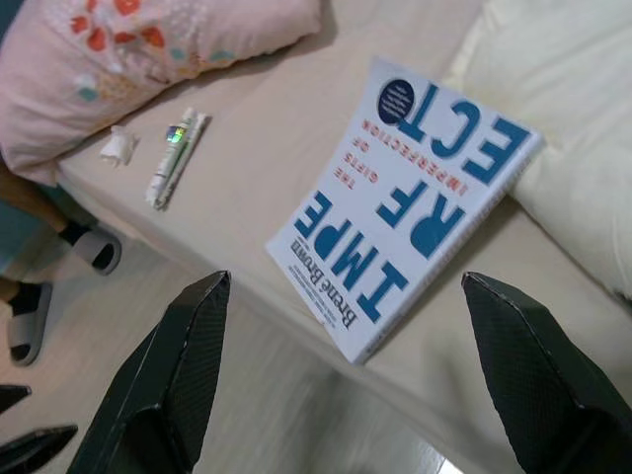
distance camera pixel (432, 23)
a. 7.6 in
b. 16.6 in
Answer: b
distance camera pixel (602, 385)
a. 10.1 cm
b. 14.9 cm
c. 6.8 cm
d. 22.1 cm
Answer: c
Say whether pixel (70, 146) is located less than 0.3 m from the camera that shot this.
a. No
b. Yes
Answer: a
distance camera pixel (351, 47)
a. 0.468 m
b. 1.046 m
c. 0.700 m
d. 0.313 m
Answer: a
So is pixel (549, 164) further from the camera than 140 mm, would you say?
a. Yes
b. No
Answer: a
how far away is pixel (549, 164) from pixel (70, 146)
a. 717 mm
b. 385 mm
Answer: a
